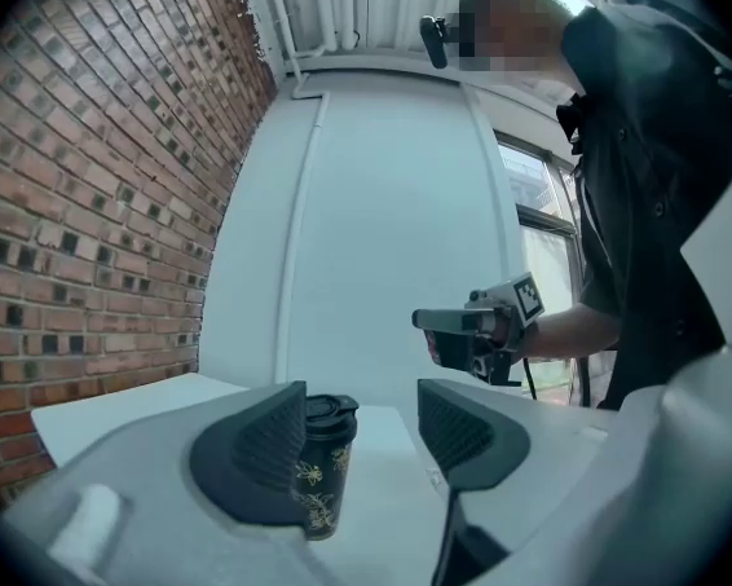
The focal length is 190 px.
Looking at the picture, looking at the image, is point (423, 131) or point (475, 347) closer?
point (475, 347)

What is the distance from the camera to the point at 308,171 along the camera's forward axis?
0.770m

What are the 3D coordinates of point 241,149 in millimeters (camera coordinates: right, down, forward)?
(-634, -737, 746)

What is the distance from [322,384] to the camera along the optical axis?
2.188ft

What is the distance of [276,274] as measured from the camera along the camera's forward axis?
71.5 centimetres

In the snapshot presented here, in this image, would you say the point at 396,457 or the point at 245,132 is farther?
the point at 245,132

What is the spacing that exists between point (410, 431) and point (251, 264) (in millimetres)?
906

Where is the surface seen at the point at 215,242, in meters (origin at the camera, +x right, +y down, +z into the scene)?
(-0.678, -0.225, 0.725)

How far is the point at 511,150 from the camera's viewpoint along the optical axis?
122.1cm

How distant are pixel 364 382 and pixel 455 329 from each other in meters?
0.545

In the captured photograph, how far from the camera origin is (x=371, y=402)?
2.162 feet

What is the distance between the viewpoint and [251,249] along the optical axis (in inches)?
28.72

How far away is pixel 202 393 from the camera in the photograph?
1.526 feet

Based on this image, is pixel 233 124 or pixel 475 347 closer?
pixel 475 347

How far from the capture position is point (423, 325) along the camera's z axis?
9.11 inches

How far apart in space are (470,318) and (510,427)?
19.3 centimetres

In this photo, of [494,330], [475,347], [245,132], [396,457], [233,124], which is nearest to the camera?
[494,330]

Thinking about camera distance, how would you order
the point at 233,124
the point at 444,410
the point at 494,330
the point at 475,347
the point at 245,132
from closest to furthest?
the point at 444,410 < the point at 494,330 < the point at 475,347 < the point at 233,124 < the point at 245,132

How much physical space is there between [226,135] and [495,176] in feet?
4.301

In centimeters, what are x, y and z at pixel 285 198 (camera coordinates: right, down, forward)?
(-35.3, -41.5, 76.2)

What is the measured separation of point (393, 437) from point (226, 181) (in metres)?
1.186

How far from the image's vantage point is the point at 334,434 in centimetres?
16.9

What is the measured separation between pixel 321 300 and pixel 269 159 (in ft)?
2.533
